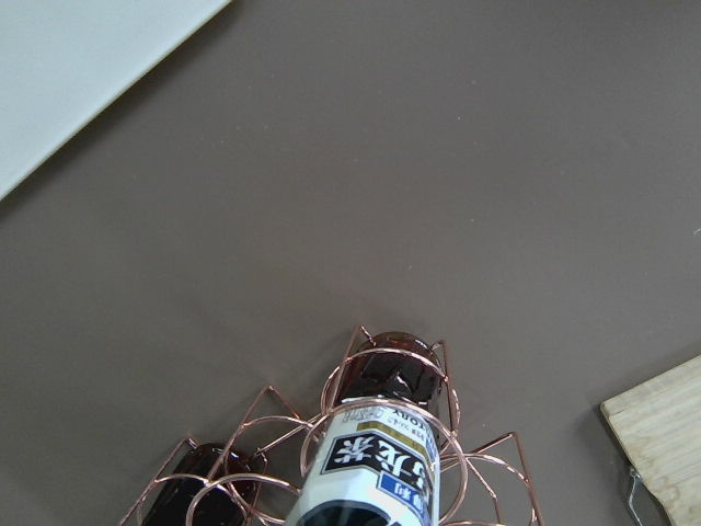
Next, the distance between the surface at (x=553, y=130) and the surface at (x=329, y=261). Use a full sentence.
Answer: The actual distance between the surface at (x=553, y=130) and the surface at (x=329, y=261) is close to 16.9 cm.
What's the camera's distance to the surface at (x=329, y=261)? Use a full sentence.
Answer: Measured from the camera, the surface at (x=329, y=261) is 35.6 cm away.
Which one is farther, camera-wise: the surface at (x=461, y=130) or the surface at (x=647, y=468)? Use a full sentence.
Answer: Between the surface at (x=647, y=468) and the surface at (x=461, y=130), the one that lies farther from the camera is the surface at (x=647, y=468).
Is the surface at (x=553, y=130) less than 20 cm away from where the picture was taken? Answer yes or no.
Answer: No.
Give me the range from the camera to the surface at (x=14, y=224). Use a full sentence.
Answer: The camera sees the surface at (x=14, y=224) at a depth of 35.8 cm.
